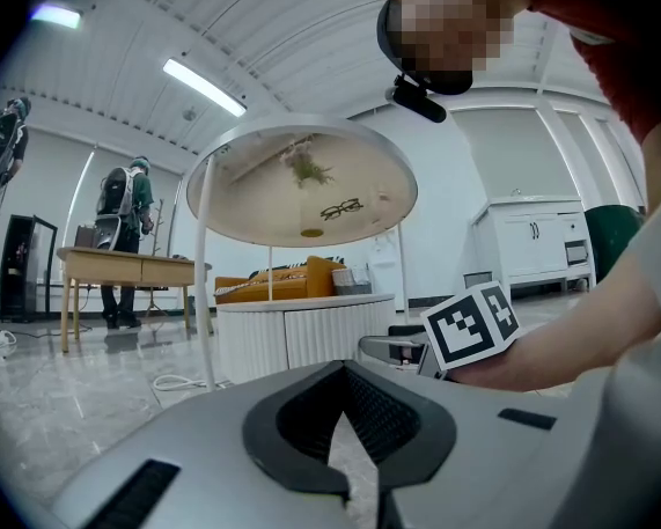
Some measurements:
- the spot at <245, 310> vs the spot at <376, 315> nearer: The spot at <245, 310>
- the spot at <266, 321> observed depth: 9.2 inches
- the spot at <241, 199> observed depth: 14.3 inches
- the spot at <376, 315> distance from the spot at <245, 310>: 8.5 inches
